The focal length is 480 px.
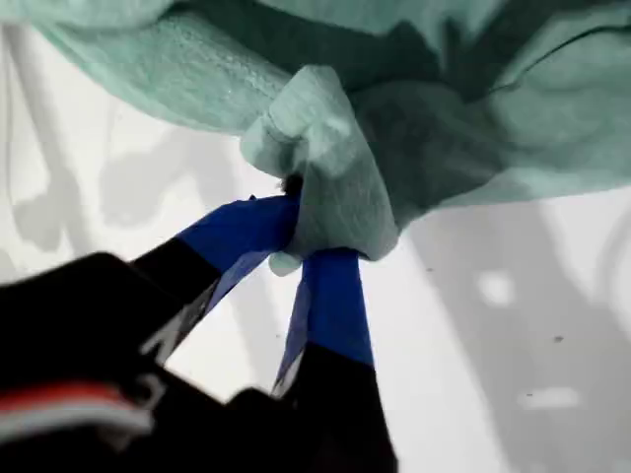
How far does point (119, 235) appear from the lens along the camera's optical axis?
341mm

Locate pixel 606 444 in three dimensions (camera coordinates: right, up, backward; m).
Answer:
(0.111, -0.078, -0.183)

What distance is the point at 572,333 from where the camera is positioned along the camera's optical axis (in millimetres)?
176

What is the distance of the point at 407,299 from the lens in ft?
0.70

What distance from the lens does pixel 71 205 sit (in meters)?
0.36

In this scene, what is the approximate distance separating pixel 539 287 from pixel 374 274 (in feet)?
0.23

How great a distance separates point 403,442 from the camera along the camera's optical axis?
243mm

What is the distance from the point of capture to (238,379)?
311 millimetres

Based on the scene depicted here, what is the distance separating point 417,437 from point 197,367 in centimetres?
16.3

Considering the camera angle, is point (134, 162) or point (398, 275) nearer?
point (398, 275)

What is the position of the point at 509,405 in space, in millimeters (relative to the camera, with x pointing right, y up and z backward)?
(81, -70, -201)

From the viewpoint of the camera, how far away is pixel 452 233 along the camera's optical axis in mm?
190

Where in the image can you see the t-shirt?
(325, 168)

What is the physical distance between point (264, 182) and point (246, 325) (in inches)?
3.59

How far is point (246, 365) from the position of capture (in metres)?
0.30

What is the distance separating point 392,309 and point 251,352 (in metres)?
0.11

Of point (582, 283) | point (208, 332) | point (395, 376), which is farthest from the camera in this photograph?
point (208, 332)
